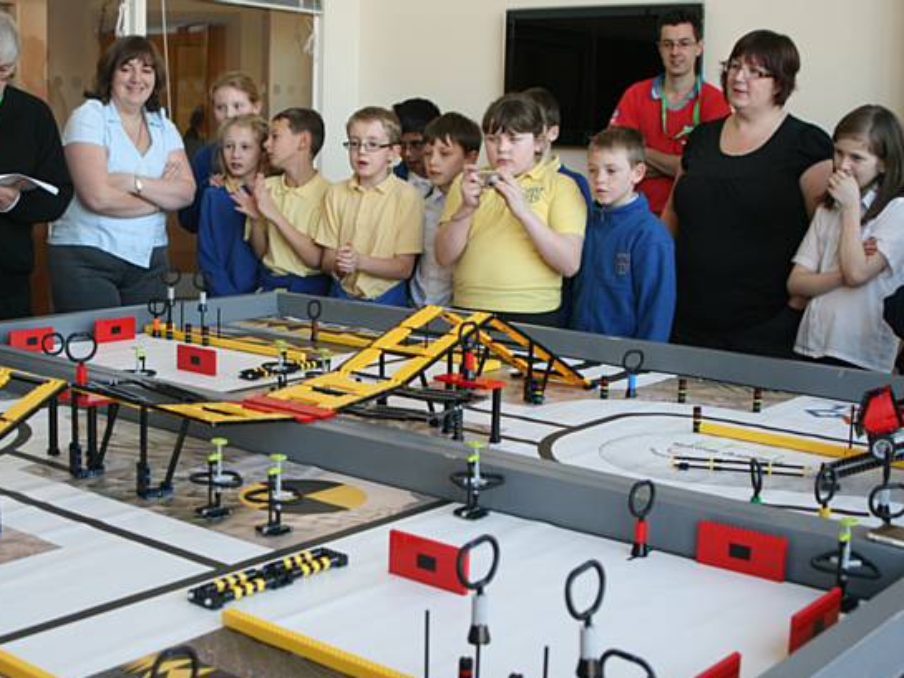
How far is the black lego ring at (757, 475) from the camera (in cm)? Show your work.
Edges: (756, 458), (757, 496)
True size ≈ 6.8 cm
Apparent size = √((757 − 756)² + (496 − 458)²) = 38 px
Focal length ≈ 1260 px
Distance from the camera = focal length × true size / apparent size = 1260 × 6.8 / 38 = 225.5 cm
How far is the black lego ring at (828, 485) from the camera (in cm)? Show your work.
Edges: (827, 462), (827, 507)
True size ≈ 7.9 cm
Apparent size = 507 − 462 = 45 px
Distance from the camera = focal length × true size / apparent size = 1260 × 7.9 / 45 = 221.2 cm
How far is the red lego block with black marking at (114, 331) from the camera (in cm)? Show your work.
Edges: (92, 332), (136, 328)
True size ≈ 13.0 cm
Apparent size = √((136 − 92)² + (332 − 328)²) = 44 px
Distance from the camera = focal length × true size / apparent size = 1260 × 13.0 / 44 = 372.3 cm
